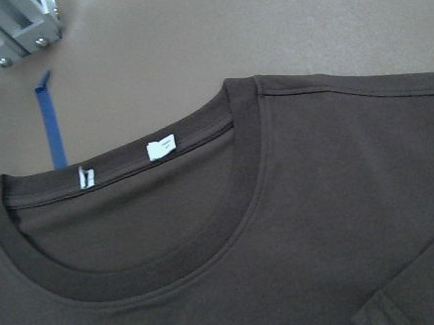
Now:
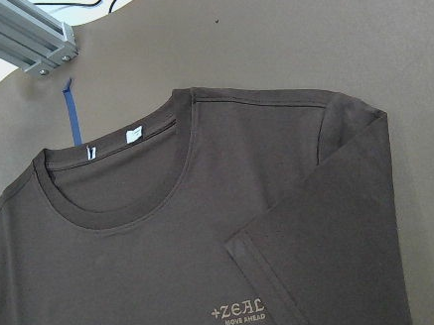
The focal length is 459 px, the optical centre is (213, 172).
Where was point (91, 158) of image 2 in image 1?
[87, 186]
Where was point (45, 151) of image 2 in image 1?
[3, 178]
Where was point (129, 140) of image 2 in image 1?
[153, 156]
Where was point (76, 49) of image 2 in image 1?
[59, 29]
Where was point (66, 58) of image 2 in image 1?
[42, 43]
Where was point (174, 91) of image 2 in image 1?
[227, 82]
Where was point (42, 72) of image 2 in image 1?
[2, 62]
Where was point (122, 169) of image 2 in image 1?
[142, 202]
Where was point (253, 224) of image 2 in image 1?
[397, 281]
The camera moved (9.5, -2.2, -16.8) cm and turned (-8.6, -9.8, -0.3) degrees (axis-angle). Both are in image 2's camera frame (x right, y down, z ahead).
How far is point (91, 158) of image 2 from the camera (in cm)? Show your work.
Same point in image 1: (87, 186)
Lens distortion: small
Without the rotation = (87, 186) rotated by (8.6, 9.8, 0.3) degrees = (168, 117)
Disparity in x = 168 - 91 = 77 px
Pixels from centre = 168 - 213 = -45 px
Depth = (focal length · move right - pixels from centre · move ahead) / disparity = (459 · 9.5 - (-45) · (-16.8)) / 77 = (4360.5 - 756) / 77 = 3604.5 / 77 = 46.8 cm
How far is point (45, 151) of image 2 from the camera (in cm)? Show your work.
Same point in image 1: (3, 178)
Lens distortion: small
Without the rotation = (3, 178) rotated by (8.6, 9.8, 0.3) degrees = (91, 109)
Disparity in x = 91 - 45 = 46 px
Pixels from centre = 91 - 213 = -122 px
Depth = (focal length · move right - pixels from centre · move ahead) / disparity = (459 · 9.5 - (-122) · (-16.8)) / 46 = (4360.5 - 2049.6) / 46 = 2310.9 / 46 = 50.2 cm
